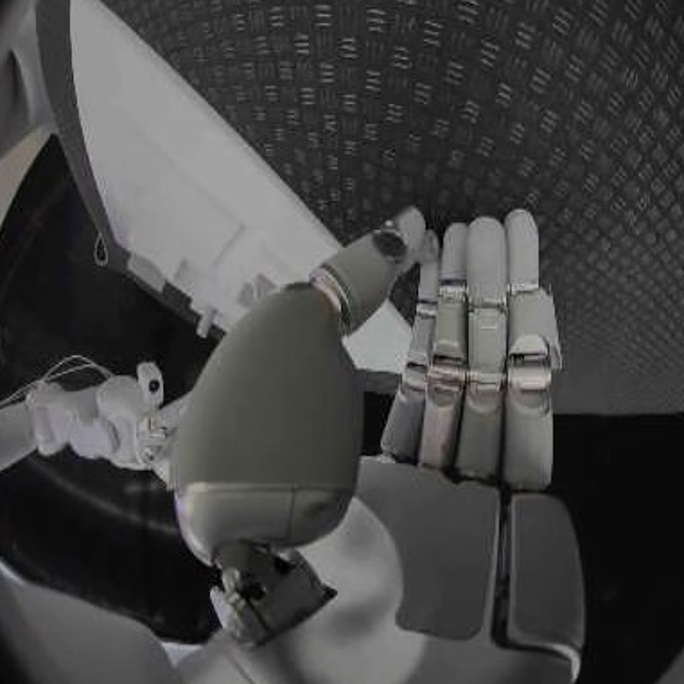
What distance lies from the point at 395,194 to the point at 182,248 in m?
0.211

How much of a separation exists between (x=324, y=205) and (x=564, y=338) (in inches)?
6.96

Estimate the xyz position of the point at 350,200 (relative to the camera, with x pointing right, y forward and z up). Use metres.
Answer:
(0.004, 0.113, 0.057)

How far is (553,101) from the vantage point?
0.136 ft

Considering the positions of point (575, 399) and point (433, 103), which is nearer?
point (433, 103)

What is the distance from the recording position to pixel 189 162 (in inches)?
4.60

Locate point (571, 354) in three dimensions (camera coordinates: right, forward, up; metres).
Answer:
(0.177, 0.136, -0.012)

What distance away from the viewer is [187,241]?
189 mm

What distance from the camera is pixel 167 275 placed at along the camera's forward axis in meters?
0.262

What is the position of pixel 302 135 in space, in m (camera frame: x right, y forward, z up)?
(-0.019, 0.091, 0.072)

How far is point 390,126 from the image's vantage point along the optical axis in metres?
0.075

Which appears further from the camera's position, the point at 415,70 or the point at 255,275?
the point at 255,275

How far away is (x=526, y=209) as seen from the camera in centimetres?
7.6

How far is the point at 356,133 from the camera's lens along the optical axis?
0.083 metres

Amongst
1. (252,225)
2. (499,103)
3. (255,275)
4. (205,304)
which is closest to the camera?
(499,103)

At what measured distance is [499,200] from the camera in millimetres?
80

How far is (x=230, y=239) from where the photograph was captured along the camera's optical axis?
0.163 m

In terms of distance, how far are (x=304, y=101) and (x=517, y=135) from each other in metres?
0.081

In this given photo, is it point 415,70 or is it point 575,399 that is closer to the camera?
point 415,70

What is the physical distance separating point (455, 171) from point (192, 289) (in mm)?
371

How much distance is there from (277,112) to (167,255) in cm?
22.1

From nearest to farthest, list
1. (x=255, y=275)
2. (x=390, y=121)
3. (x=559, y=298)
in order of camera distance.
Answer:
(x=390, y=121) → (x=559, y=298) → (x=255, y=275)

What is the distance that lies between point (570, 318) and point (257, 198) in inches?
7.95
